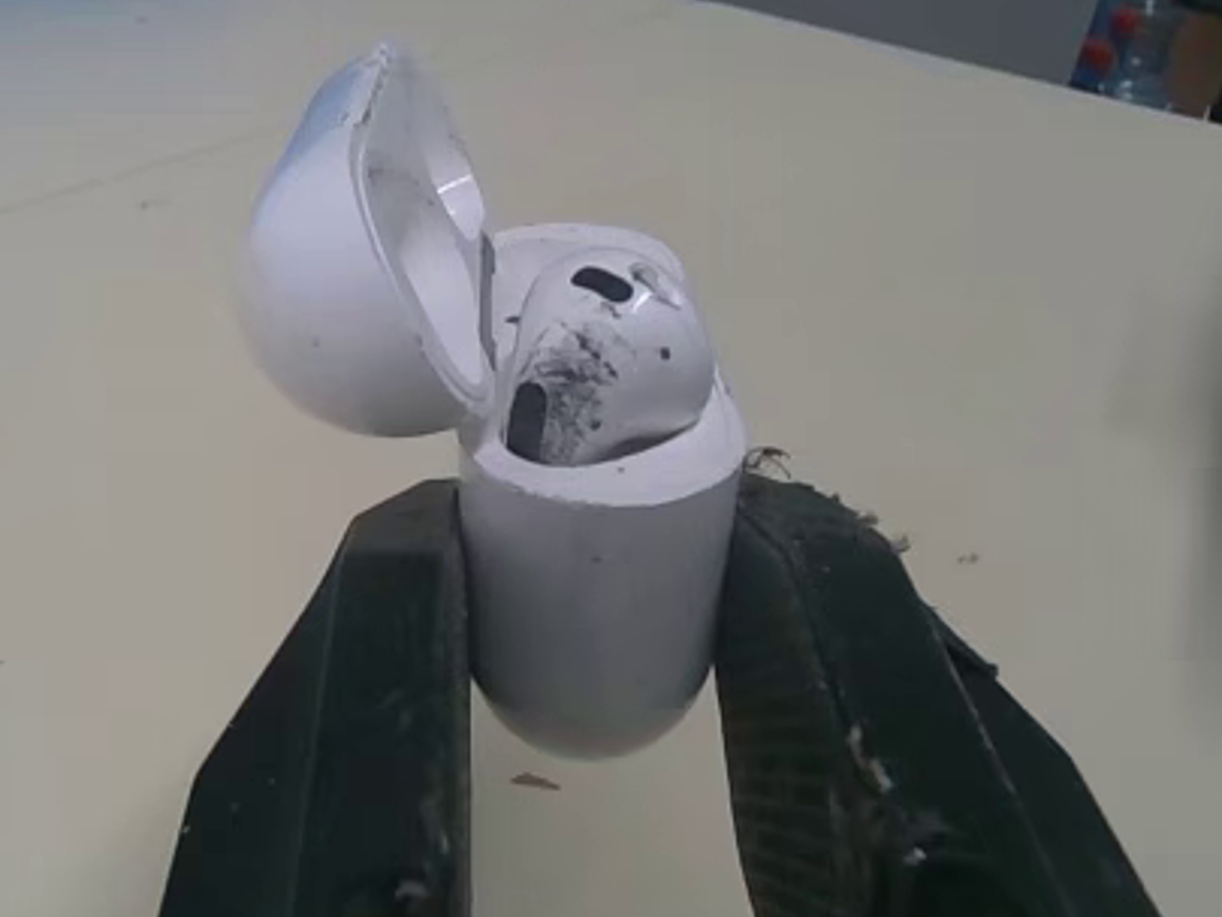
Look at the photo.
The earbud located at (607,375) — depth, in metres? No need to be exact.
Somewhere near 0.08 m.
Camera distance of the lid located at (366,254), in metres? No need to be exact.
It's 0.07 m away.
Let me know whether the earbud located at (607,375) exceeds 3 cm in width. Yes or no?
No
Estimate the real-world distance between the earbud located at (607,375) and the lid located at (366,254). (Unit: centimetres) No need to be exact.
Looks like 2 cm.
